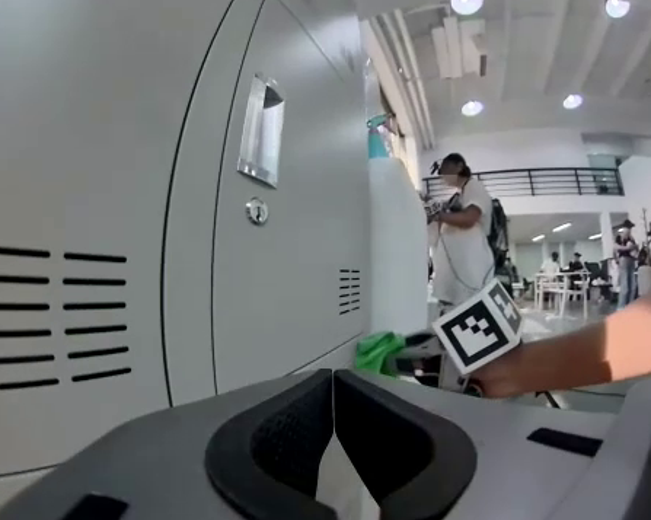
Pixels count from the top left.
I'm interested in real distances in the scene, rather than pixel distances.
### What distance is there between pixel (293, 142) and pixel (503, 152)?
Straight line: 274.3 in.

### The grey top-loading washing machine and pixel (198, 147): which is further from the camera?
There isn't a grey top-loading washing machine in this view.

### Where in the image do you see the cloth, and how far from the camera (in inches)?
(379, 351), 11.0 in

